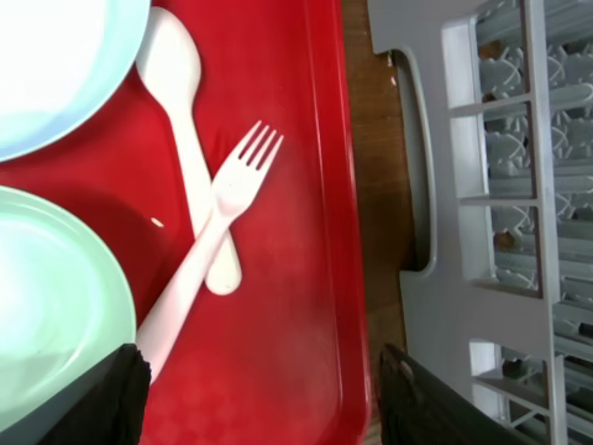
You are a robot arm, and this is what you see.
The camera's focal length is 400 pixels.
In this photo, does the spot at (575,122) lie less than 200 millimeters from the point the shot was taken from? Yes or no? No
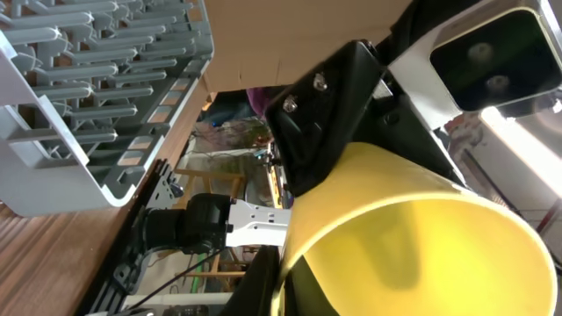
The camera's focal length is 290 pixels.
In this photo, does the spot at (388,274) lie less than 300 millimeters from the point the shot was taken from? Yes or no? Yes
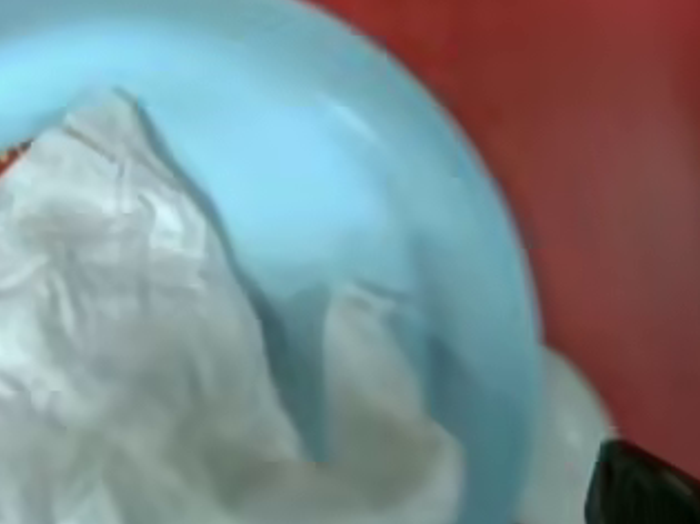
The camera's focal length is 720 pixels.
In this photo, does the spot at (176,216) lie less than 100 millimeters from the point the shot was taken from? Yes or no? No
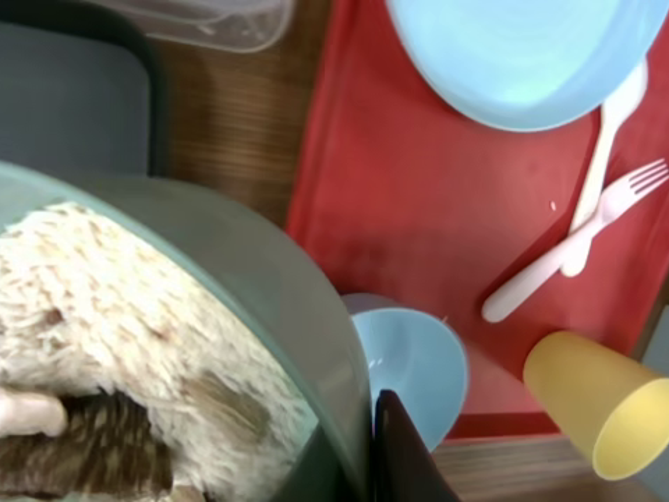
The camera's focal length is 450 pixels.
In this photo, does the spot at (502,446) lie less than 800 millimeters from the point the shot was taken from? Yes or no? Yes
